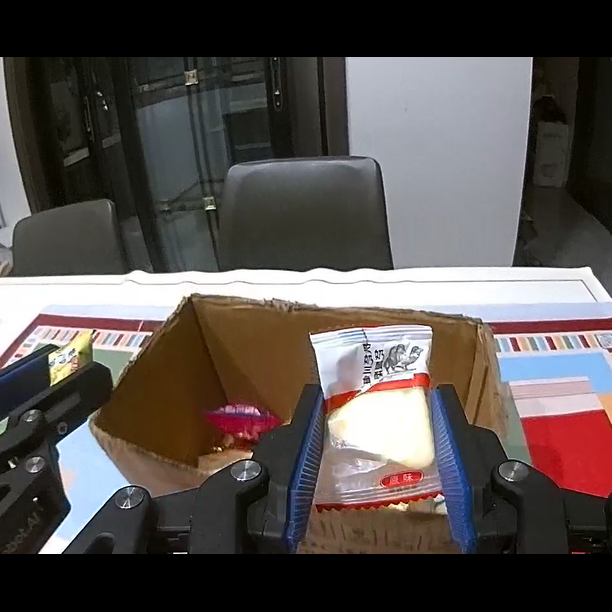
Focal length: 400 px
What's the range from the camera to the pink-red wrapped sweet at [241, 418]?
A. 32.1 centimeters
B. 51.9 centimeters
A.
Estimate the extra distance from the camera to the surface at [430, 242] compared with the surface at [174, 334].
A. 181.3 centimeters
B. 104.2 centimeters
B.
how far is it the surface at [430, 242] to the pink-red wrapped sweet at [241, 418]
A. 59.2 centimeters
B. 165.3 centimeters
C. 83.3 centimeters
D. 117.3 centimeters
D.
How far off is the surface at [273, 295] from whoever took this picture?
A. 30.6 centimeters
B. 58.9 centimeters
B.
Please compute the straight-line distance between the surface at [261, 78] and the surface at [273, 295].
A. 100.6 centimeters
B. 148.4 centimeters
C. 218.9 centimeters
A.
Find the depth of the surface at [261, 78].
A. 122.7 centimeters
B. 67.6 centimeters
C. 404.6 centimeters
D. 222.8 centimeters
A.
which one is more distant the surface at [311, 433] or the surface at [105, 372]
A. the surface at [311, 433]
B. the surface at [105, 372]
B.
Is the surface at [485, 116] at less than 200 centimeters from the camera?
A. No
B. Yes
B.
